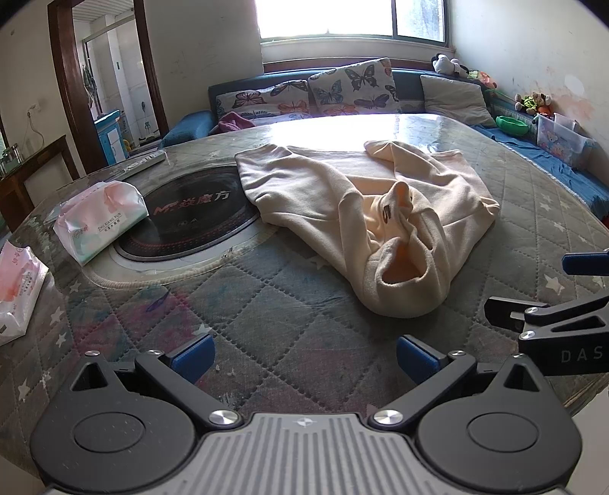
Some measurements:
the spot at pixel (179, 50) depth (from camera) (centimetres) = 135.1
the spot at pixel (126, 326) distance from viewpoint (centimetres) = 19.8
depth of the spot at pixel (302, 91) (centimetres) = 158.1
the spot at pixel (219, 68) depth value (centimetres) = 152.0
